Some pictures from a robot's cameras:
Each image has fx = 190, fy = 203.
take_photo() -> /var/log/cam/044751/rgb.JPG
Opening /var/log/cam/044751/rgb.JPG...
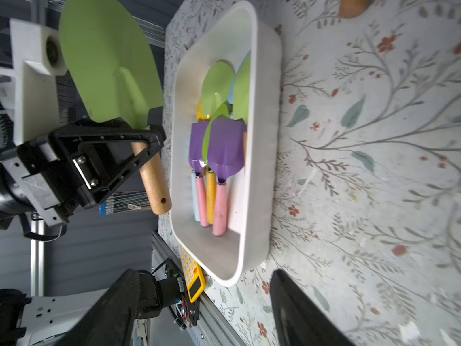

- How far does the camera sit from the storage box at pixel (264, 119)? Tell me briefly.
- About 24.4 centimeters.
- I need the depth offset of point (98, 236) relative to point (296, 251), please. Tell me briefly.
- By about 38.7 centimeters.
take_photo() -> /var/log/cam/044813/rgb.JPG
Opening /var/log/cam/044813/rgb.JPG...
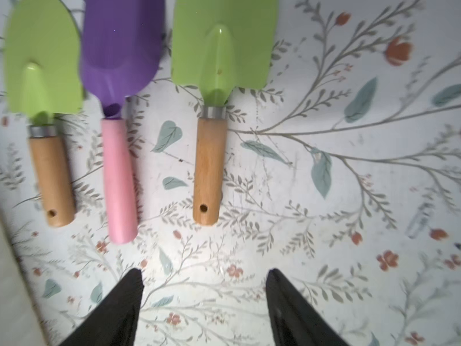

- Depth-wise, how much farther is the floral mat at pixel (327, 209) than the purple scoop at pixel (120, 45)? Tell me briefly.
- Estimated 4.8 centimeters.
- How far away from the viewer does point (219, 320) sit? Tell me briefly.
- Roughly 20.2 centimeters.
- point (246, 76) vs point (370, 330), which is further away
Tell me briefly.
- Looks like point (370, 330).
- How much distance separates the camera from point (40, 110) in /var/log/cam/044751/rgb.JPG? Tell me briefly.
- About 14.3 centimeters from the camera.
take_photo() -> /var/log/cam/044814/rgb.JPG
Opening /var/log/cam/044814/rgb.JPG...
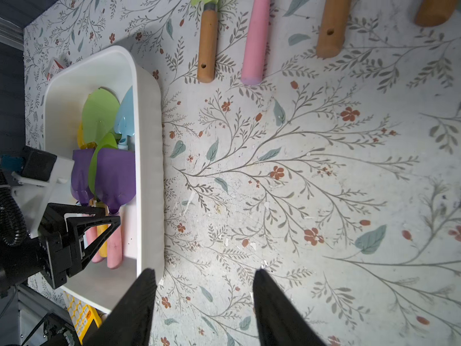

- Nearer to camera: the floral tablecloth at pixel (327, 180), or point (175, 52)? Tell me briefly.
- The floral tablecloth at pixel (327, 180), I think.
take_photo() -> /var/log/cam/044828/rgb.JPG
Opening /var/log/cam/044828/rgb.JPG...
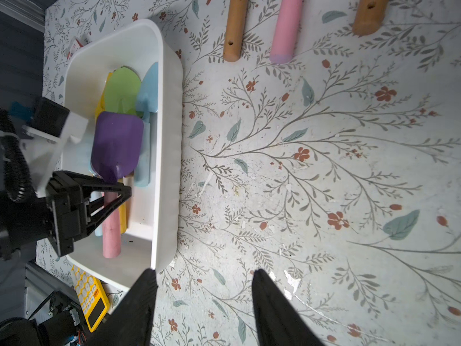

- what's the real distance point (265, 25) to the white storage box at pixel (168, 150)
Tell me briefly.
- Best guess: 19.6 centimeters.
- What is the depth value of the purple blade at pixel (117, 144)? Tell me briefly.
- About 25.4 centimeters from the camera.
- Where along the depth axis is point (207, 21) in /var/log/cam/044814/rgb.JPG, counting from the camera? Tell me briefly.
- Roughly 24.4 centimeters.
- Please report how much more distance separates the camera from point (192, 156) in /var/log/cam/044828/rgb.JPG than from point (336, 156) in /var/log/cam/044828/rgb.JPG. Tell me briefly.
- Depth difference is 7.1 centimeters.
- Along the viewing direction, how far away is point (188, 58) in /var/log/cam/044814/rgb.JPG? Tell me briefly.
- Roughly 28.3 centimeters from the viewpoint.
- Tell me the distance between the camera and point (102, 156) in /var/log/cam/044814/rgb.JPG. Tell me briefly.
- It's about 29.3 centimeters away.
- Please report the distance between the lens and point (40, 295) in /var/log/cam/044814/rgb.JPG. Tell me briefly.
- 47.1 centimeters or so.
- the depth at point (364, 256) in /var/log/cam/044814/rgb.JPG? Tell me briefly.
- Estimated at 21.5 centimeters.
